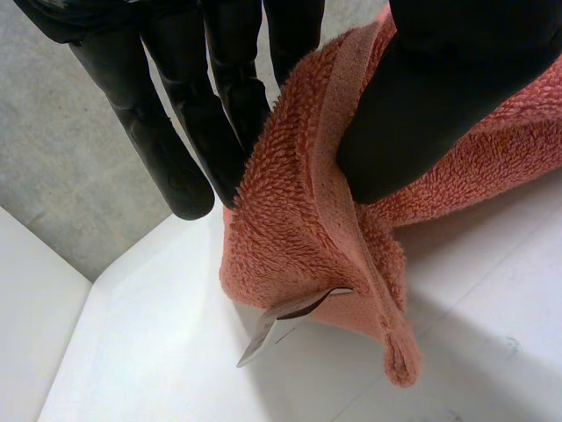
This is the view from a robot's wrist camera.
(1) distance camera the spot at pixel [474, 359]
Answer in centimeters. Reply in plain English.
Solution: The spot at pixel [474, 359] appears at a camera distance of 12.4 centimeters.
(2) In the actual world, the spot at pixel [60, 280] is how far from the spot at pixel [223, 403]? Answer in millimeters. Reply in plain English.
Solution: Measured point to point, the spot at pixel [60, 280] and the spot at pixel [223, 403] are 454 millimeters apart.
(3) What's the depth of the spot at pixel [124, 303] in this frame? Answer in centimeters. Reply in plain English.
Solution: Along the camera's viewing axis, the spot at pixel [124, 303] is 41.0 centimeters out.
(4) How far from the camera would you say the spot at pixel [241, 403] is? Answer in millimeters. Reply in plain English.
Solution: The spot at pixel [241, 403] sits 178 millimeters from the camera.
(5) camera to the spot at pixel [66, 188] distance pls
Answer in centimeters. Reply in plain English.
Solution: The estimated depth of the spot at pixel [66, 188] from the camera is 57.2 centimeters.
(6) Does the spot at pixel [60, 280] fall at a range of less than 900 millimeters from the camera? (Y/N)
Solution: Y
